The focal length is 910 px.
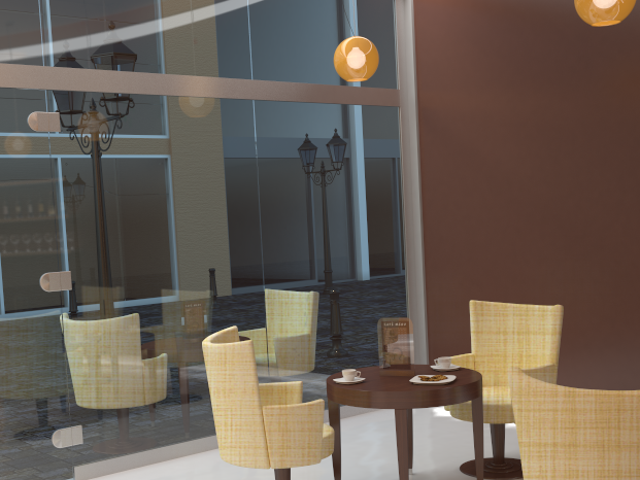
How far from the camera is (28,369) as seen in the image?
552cm

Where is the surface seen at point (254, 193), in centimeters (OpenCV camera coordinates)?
(-49, -34, 674)

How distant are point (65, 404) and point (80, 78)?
2.08 m

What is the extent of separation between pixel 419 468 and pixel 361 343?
182cm

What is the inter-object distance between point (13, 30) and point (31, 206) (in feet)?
3.51

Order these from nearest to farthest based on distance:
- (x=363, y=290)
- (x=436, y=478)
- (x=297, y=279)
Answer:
(x=436, y=478) < (x=297, y=279) < (x=363, y=290)

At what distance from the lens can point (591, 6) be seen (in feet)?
15.5

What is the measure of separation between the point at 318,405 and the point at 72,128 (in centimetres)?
250

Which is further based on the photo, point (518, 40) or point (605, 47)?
point (518, 40)

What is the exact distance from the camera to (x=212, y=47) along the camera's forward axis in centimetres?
652

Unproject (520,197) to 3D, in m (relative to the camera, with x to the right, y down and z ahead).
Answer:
(1.52, -0.32, 7.07)

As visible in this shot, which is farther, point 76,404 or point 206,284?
point 206,284

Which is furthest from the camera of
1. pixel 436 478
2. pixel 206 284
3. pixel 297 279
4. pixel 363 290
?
pixel 363 290

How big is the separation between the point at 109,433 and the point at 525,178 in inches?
141

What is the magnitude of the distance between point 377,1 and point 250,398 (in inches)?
166

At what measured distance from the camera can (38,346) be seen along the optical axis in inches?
220

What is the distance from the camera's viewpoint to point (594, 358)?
21.8 feet

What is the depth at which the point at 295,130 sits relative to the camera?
701 centimetres

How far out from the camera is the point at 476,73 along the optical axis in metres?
7.33

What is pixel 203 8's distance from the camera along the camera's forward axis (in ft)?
21.2

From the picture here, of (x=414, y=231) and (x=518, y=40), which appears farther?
(x=414, y=231)

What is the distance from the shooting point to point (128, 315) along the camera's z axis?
6.01 meters

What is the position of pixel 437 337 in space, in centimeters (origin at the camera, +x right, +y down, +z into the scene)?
(99, 82, 776)
